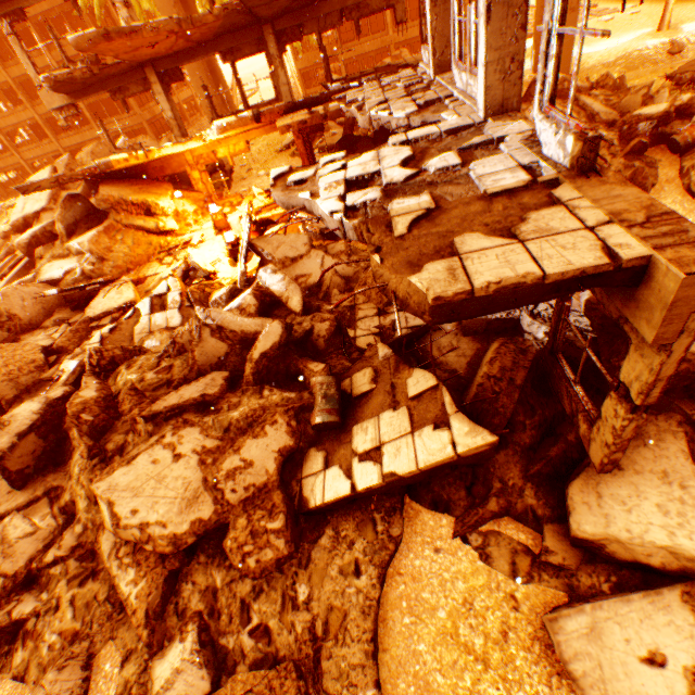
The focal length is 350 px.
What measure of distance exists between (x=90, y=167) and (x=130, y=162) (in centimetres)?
297

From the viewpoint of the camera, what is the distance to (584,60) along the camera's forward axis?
82.9 feet

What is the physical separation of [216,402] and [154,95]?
1477 cm

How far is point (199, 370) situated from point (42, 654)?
15.6 ft

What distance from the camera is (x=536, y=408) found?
5.53 metres

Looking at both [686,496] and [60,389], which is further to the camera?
[60,389]

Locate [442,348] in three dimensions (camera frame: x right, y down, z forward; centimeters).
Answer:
(194, 1, 711)

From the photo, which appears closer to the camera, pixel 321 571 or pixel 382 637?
pixel 382 637

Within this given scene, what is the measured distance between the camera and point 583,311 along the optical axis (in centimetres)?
524

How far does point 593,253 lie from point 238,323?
21.0 ft

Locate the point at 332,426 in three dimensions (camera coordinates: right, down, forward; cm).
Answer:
(-25, 132, 584)

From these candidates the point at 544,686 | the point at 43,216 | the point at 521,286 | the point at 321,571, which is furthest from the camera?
the point at 43,216

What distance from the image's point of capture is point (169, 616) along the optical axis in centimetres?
506

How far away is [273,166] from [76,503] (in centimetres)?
1862

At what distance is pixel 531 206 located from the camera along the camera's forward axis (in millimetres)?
3674

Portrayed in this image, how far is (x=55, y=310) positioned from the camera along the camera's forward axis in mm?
12922

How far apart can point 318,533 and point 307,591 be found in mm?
744

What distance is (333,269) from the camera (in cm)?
917

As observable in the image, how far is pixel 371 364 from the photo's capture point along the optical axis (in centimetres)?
643

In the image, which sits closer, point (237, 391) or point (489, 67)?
point (489, 67)

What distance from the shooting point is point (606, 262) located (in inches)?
107

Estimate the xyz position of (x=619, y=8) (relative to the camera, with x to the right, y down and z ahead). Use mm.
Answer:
(25368, -31647, 32406)

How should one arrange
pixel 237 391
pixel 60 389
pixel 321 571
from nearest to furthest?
1. pixel 321 571
2. pixel 237 391
3. pixel 60 389
